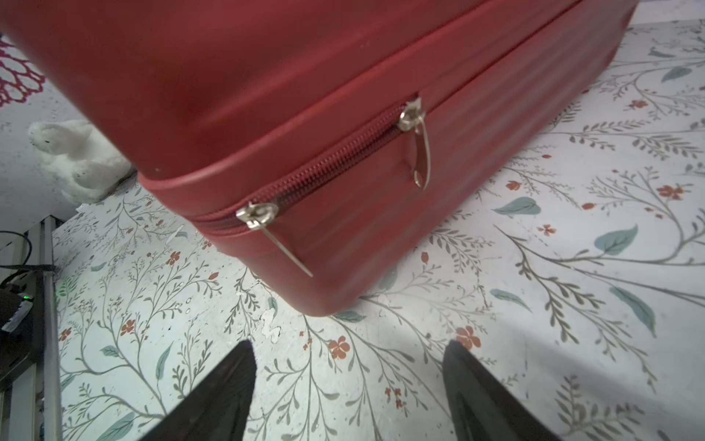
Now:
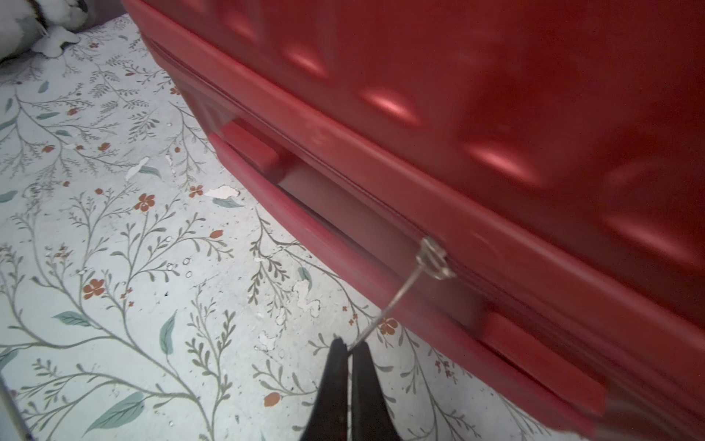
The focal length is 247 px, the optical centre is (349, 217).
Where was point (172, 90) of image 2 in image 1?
hidden
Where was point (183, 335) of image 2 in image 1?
[172, 363]
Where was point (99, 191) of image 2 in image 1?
[149, 254]
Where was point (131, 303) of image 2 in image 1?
[146, 337]
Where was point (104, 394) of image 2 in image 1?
[112, 412]
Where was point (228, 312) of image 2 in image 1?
[207, 341]
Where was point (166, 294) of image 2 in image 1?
[169, 329]
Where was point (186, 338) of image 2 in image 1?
[174, 365]
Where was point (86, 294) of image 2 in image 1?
[122, 332]
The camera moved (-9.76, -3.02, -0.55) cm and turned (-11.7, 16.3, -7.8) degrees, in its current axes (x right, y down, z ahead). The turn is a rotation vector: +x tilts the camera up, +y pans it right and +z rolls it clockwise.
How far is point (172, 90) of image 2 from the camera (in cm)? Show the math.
Match in image 1: hidden, so can't triangulate
Estimated depth ≈ 31.5 cm
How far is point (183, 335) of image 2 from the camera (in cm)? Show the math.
Match in image 1: (172, 363)
Lens distortion: small, but non-square pixels can throw off triangulation
Estimated depth ≈ 18.2 cm
